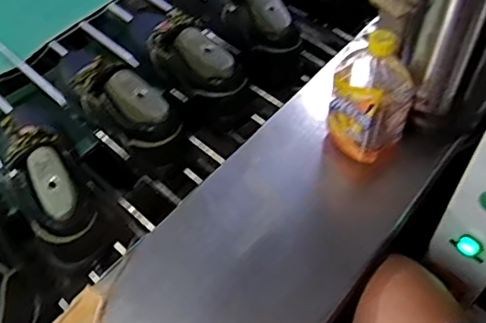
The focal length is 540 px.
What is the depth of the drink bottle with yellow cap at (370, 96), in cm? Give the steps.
Endpoints: (383, 28), (362, 163)
Real size ≈ 18.1 cm
Size in the image = √((383 - 362)² + (163 - 28)²) = 137 px
Distance from the camera = focal length × real size / size in the image = 540 × 18.1 / 137 = 71.3 cm
